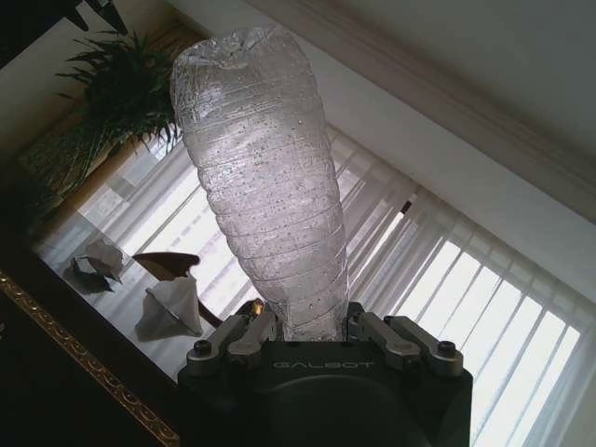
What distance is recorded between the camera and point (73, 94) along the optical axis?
2.711 meters

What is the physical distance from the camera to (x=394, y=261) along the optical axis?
8.709ft

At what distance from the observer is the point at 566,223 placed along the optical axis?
6.256ft

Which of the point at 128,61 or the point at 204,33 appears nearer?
the point at 128,61

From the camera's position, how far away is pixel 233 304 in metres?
2.503

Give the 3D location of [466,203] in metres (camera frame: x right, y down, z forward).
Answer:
(1.152, -0.151, 2.433)

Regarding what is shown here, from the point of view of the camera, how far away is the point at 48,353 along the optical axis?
31.8 centimetres

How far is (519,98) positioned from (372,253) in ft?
4.318

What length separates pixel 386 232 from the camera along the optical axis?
2.708m

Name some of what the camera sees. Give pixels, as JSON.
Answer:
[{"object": "bottle", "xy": [262, 186]}]

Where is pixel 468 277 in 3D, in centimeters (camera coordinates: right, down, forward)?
(126.5, 37.1, 262.7)

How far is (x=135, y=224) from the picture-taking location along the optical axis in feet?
8.749

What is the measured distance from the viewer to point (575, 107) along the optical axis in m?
1.696

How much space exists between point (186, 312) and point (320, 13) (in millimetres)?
2100

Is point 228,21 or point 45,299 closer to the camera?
point 45,299

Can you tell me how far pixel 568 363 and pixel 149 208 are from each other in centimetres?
314.5

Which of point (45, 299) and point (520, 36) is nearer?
point (45, 299)

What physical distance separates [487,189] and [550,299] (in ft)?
3.639
